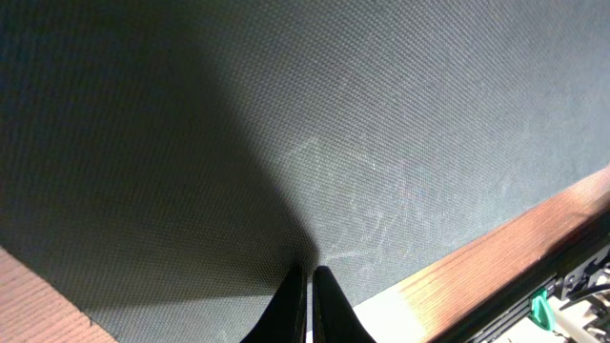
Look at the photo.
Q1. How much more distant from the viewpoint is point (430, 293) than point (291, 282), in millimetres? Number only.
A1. 228

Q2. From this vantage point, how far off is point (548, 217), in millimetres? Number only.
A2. 332

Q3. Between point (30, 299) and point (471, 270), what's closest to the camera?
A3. point (30, 299)

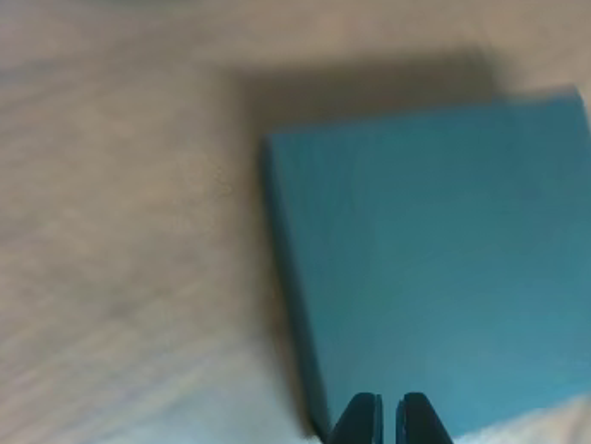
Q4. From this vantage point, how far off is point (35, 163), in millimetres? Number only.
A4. 366

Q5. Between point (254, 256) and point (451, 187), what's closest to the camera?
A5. point (451, 187)

